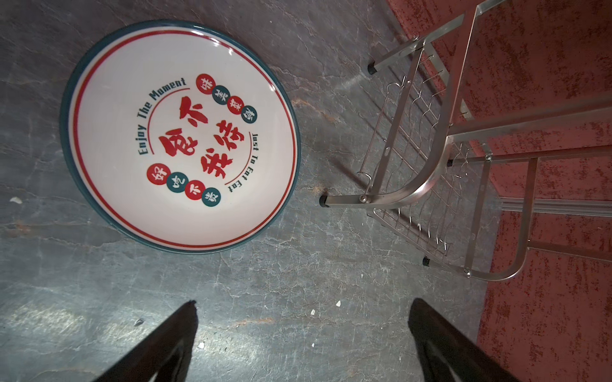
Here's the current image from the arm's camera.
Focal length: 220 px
To center on the top plate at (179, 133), the arm must translate left.
Aiming the end effector at the top plate requires, in the camera image, a move up.
